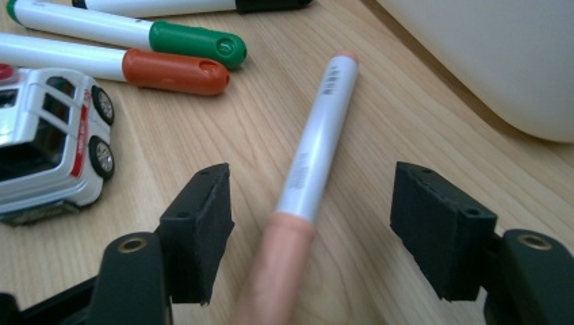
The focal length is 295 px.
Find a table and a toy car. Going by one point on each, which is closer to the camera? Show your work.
Table: at (407, 114), depth ≈ 13.7 cm
Toy car: at (49, 158), depth ≈ 9.2 cm
Depths: 9.2 < 13.7
Answer: toy car
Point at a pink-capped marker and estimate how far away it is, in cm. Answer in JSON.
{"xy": [318, 151], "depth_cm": 11.0}
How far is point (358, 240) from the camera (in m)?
0.108
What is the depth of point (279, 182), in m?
0.119
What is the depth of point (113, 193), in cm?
11.6
